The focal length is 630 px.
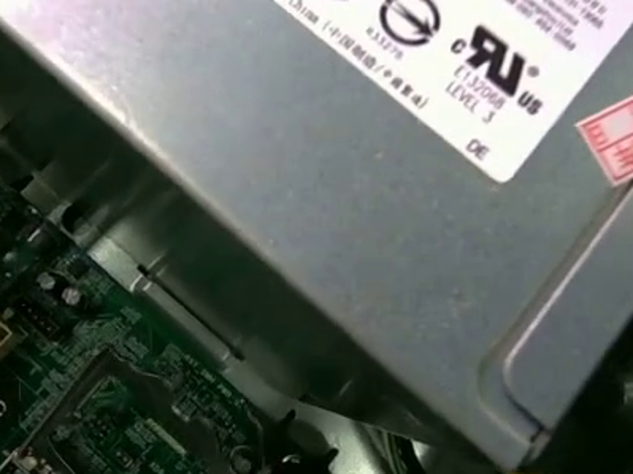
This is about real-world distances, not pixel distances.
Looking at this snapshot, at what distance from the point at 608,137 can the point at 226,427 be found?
5.94 inches

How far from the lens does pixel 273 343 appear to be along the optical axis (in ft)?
0.34

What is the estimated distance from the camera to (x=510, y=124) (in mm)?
60

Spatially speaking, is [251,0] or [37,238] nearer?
[251,0]

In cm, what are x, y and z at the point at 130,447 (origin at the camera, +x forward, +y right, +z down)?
(18.0, -5.4, 6.2)

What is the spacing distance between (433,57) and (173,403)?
0.495ft

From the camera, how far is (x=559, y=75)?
0.205ft

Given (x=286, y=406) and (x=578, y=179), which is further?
(x=286, y=406)

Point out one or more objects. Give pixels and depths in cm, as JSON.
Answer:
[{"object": "grey power supply", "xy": [387, 116], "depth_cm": 5.9}]

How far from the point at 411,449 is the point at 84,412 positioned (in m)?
0.10

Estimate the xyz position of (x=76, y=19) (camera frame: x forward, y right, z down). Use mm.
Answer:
(56, -22, -20)

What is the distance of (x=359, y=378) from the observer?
6.9cm

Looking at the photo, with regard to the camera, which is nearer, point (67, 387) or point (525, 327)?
point (525, 327)

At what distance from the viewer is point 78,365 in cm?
18.2

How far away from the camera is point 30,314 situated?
180mm

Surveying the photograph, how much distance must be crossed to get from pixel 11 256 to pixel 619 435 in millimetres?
206

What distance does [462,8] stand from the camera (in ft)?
0.20

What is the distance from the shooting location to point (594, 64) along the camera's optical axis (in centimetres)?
6.3
